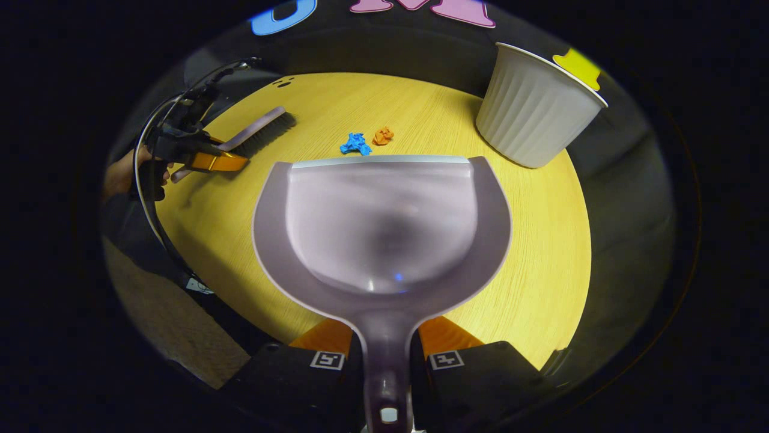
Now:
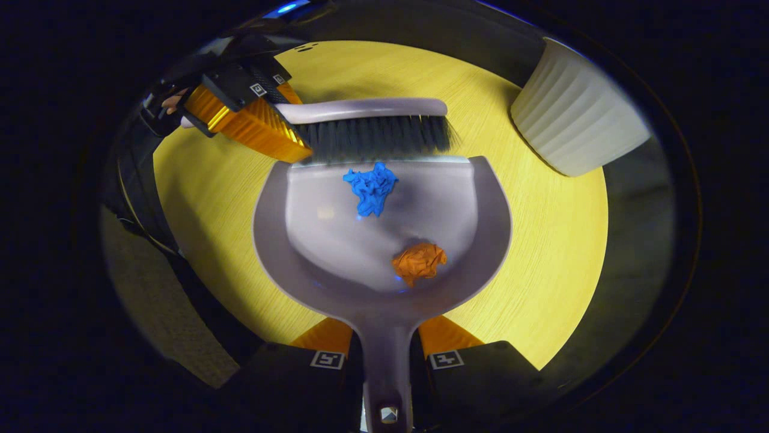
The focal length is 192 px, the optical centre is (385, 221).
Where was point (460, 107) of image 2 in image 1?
[435, 129]
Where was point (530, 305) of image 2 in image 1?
[532, 278]
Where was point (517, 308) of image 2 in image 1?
[521, 281]
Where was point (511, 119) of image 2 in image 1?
[478, 131]
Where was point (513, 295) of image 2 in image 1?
[514, 271]
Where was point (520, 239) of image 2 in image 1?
hidden
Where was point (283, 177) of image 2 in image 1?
moved
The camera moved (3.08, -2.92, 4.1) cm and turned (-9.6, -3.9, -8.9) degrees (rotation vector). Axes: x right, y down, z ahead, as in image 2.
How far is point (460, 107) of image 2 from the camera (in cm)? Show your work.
Same point in image 1: (435, 129)
Lens distortion: too large to triangulate
Depth: about 23.5 cm
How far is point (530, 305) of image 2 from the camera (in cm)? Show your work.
Same point in image 1: (532, 278)
Lens distortion: too large to triangulate
Depth: about 17.2 cm
